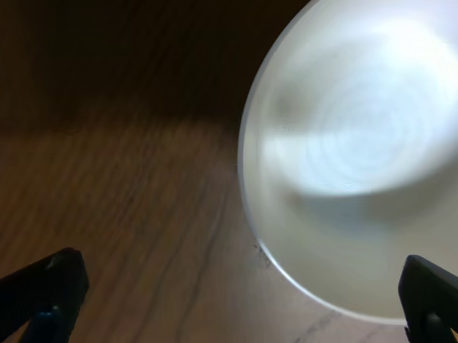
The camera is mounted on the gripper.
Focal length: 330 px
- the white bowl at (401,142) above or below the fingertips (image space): Above
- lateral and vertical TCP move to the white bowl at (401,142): Right: 0.073 m; up: 0.017 m
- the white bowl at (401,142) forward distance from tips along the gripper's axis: 0.066 m
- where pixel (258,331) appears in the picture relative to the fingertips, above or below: Below
